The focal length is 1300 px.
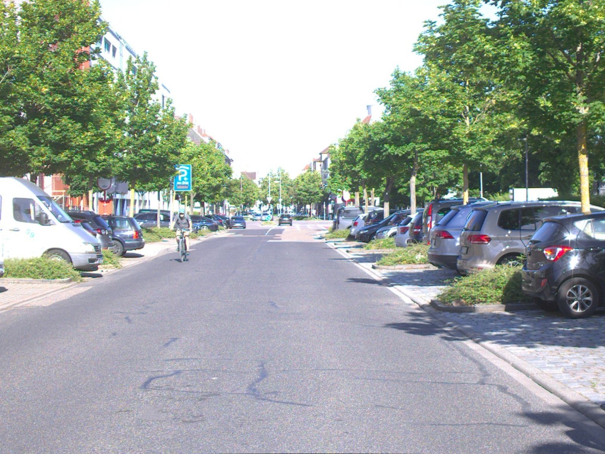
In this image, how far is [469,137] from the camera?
110ft

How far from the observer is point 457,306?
2008 cm

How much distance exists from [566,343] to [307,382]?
4.45m

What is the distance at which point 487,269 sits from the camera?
24.5m

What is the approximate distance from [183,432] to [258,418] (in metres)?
0.79

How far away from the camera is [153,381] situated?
1167 centimetres

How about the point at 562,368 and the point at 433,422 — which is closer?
the point at 433,422

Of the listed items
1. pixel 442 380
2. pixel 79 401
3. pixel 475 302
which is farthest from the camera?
pixel 475 302

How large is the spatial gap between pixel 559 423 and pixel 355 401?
1714mm

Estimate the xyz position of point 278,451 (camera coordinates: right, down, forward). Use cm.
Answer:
(-15, 144, 837)

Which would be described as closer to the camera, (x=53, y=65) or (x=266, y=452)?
(x=266, y=452)

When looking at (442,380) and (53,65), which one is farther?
(53,65)

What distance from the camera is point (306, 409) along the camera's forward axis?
10.1 m

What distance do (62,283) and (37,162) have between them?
34.3 feet

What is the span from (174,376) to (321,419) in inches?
116

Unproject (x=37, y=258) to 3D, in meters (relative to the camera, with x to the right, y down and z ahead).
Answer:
(-6.15, 0.72, 30.09)

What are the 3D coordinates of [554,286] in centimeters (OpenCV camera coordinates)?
(352, 83, 1811)

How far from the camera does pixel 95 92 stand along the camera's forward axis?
36.4 meters

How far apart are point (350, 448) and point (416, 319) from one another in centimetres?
1086

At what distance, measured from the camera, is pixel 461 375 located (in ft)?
40.6

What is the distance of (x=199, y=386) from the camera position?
455 inches

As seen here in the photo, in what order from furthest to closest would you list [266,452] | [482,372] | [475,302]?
[475,302] > [482,372] > [266,452]

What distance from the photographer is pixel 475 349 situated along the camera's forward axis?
14.7m
